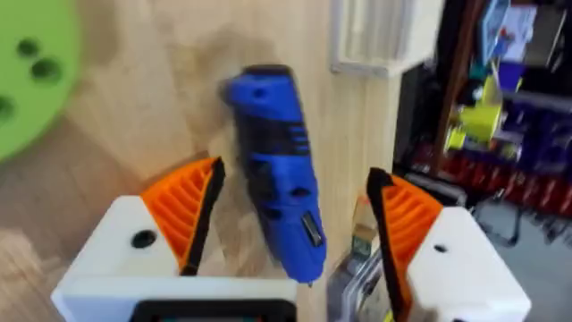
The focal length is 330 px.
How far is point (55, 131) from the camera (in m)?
0.14
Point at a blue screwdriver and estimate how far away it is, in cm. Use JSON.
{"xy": [272, 161], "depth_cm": 21.1}
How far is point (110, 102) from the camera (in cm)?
15.0
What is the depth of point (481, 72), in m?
1.21
